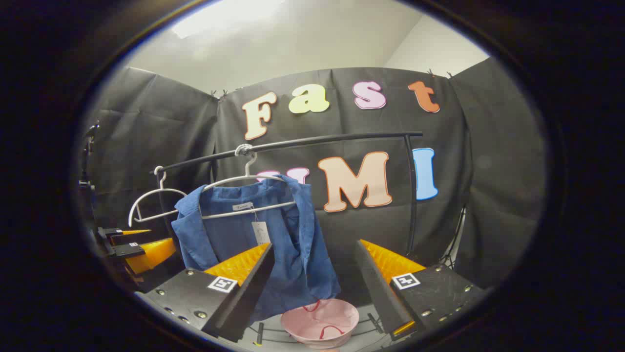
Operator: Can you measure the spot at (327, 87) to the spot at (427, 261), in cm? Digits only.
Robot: 139.3
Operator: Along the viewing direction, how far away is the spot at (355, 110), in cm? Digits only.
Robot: 77.4
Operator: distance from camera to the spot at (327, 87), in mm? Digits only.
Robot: 797
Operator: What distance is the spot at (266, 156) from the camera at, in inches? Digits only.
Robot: 34.9
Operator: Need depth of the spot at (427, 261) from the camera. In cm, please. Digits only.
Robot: 65.2
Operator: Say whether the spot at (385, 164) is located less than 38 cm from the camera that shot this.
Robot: no
